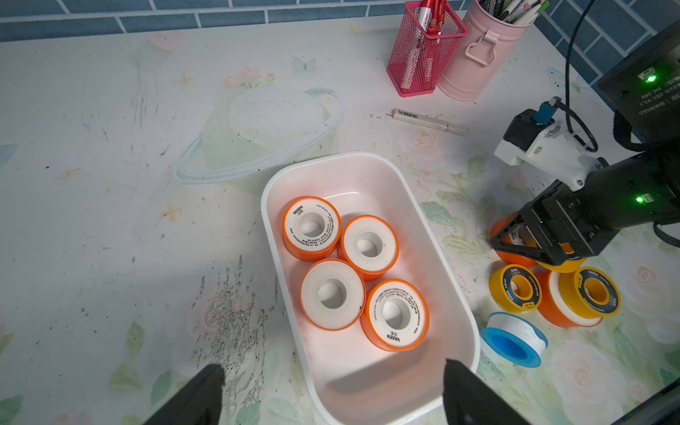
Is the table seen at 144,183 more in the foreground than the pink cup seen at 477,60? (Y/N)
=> Y
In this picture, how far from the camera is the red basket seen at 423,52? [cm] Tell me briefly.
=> Somewhere near 39.2 cm.
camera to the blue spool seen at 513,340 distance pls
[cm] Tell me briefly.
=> 24.8 cm.
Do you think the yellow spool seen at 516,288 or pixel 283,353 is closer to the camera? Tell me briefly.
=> Closer: pixel 283,353
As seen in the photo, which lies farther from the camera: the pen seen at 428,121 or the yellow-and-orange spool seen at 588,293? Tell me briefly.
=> The more distant is the pen.
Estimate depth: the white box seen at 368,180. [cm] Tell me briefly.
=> Depth: 32.3 cm.
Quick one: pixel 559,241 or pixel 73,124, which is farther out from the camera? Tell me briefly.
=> The farther one is pixel 73,124.
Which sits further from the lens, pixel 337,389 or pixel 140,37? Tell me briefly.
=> Pixel 140,37, by depth.
